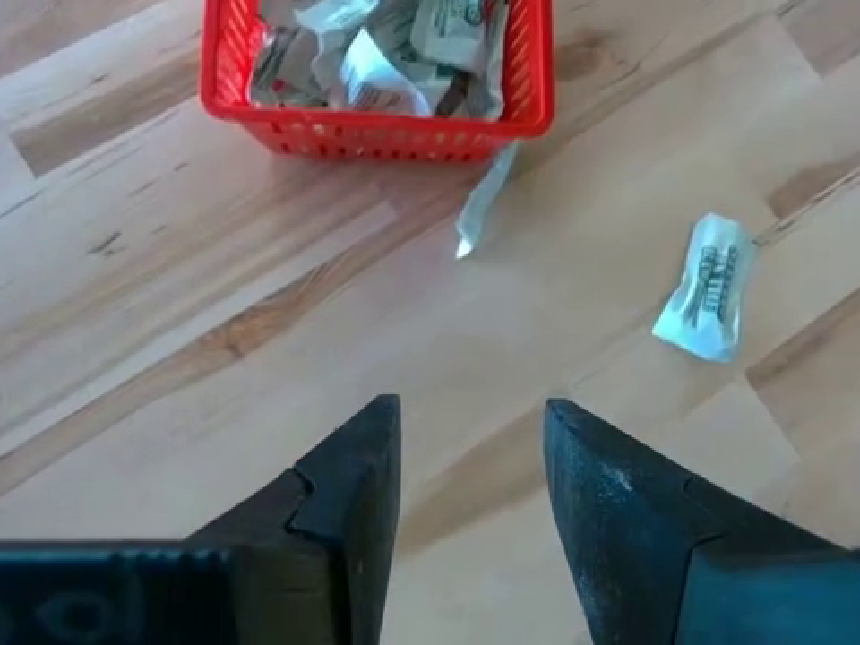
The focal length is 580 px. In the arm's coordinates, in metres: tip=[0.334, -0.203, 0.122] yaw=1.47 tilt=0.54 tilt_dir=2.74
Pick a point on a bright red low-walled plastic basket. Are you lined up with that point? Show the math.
Bright red low-walled plastic basket: at (318, 133)
Going straight down, the gripper lands at: (401, 428)
Error right in the picture ≈ -0.034 m
Error up in the picture ≈ 0.100 m
Picture right, in the arm's axes = (cos(yaw), sin(yaw)) = (cos(1.47), sin(1.47)) = (0.101, 0.995)
Picture up, in the arm's axes = (-sin(yaw), cos(yaw)) = (-0.995, 0.101)
Move = error right × picture right + error up × picture up = -0.034 × (0.101, 0.995) + 0.100 × (-0.995, 0.101) = (-0.103, -0.024) m
Target = tip + move = (0.334, -0.203) + (-0.103, -0.024) = (0.231, -0.227) m
Distance to move = √((-0.103)² + (-0.024)²) = 0.106 m
Lined up (within 0.02 m)? 0.106 ≥ 0.02, so no
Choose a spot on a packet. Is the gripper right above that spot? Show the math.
Packet: at (699, 323)
Going straight down, the gripper lands at: (401, 428)
Error right in the picture ≈ 0.123 m
Error up in the picture ≈ 0.043 m
Picture right, in the arm's axes = (cos(yaw), sin(yaw)) = (cos(1.47), sin(1.47)) = (0.101, 0.995)
Picture up, in the arm's axes = (-sin(yaw), cos(yaw)) = (-0.995, 0.101)
Move = error right × picture right + error up × picture up = 0.123 × (0.101, 0.995) + 0.043 × (-0.995, 0.101) = (-0.030, 0.127) m
Target = tip + move = (0.334, -0.203) + (-0.030, 0.127) = (0.304, -0.076) m
Distance to move = √((-0.030)² + 0.127²) = 0.130 m
Lined up (within 0.02 m)? 0.130 ≥ 0.02, so no
